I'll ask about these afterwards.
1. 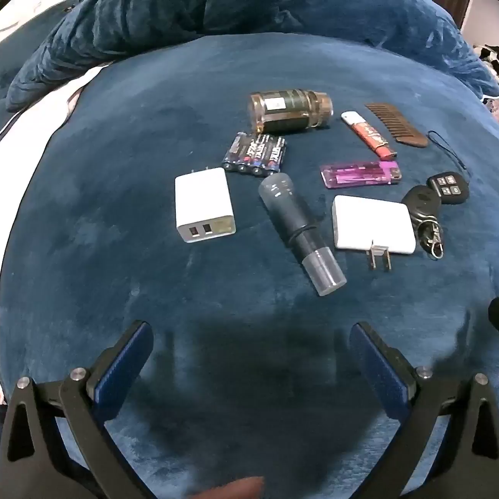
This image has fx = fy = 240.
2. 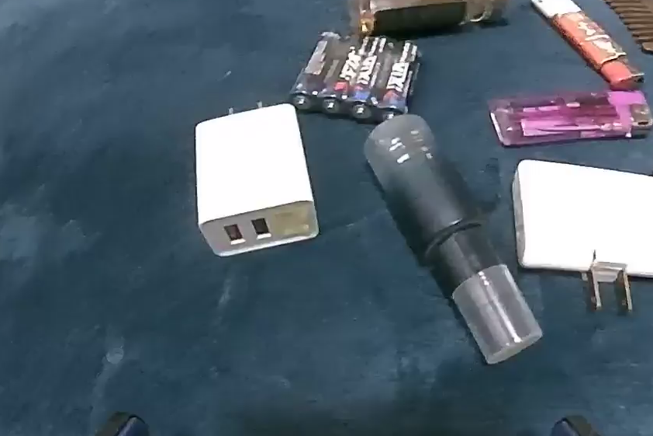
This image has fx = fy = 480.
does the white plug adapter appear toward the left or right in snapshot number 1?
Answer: right
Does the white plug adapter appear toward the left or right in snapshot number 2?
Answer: right
